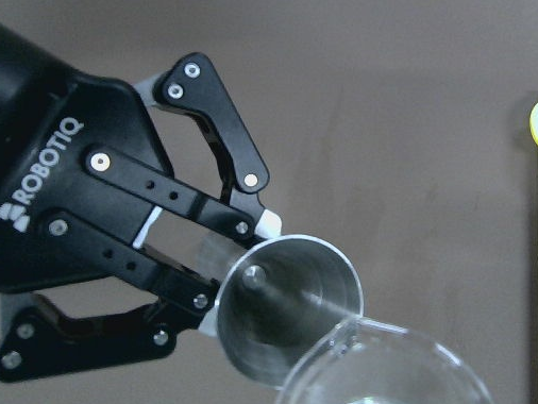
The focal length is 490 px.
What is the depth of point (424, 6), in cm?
44.9
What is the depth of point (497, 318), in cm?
35.8
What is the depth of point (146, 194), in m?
0.17
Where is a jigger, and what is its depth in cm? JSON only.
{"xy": [283, 296], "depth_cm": 18.1}
